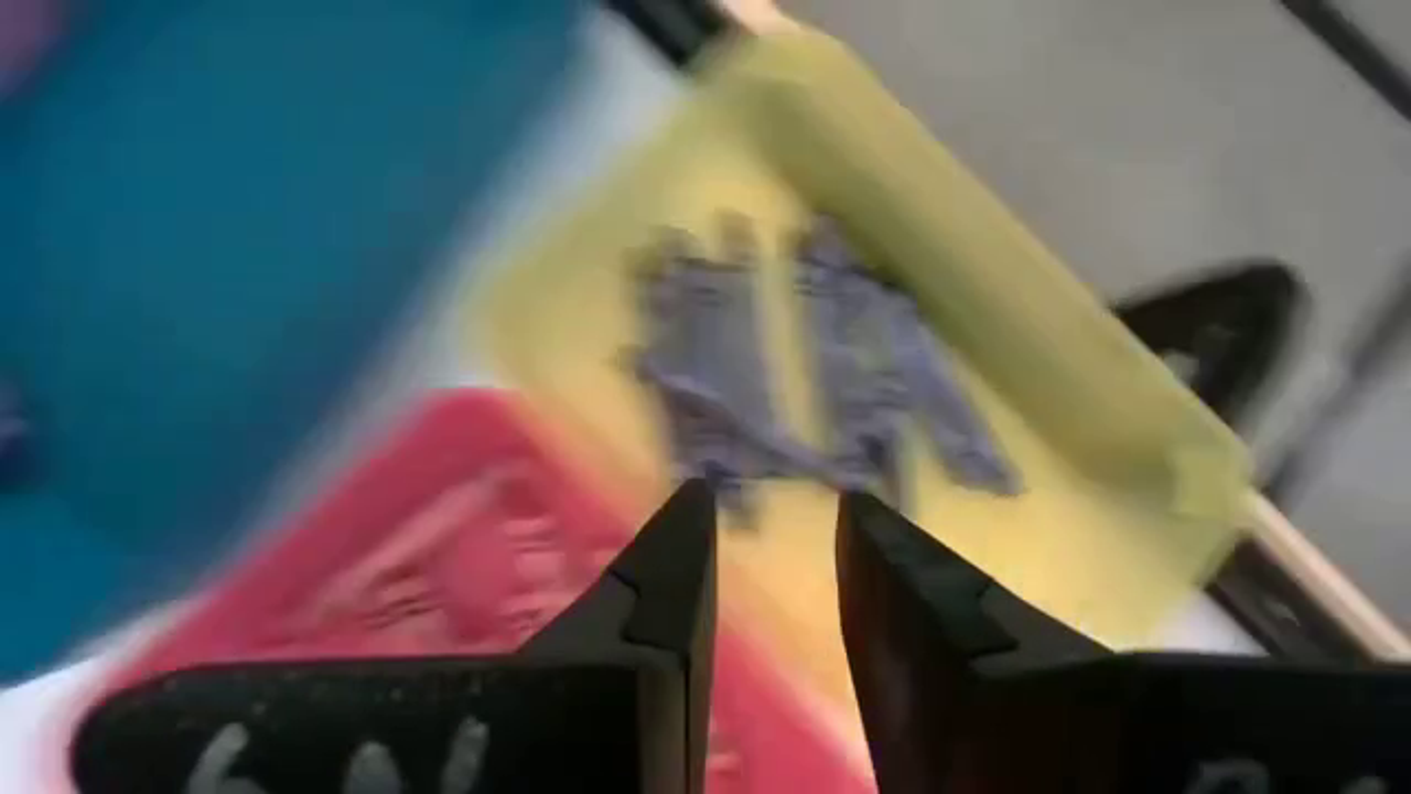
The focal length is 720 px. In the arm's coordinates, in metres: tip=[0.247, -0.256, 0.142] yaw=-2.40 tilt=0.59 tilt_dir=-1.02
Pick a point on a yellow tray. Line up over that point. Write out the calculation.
Yellow tray: at (971, 287)
Spot straight below the gripper: (687, 544)
Error right in the picture ≈ 0.088 m
Error up in the picture ≈ 0.081 m
Picture right, in the arm's axes = (cos(yaw), sin(yaw)) = (cos(-2.40), sin(-2.40)) = (-0.737, -0.675)
Picture up, in the arm's axes = (-sin(yaw), cos(yaw)) = (0.675, -0.737)
Move = error right × picture right + error up × picture up = 0.088 × (-0.737, -0.675) + 0.081 × (0.675, -0.737) = (-0.010, -0.119) m
Target = tip + move = (0.247, -0.256) + (-0.010, -0.119) = (0.237, -0.375) m
Length of the move = √((-0.010)² + (-0.119)²) = 0.119 m
Lined up before moving (within 0.02 m)? 0.119 ≥ 0.02, so no
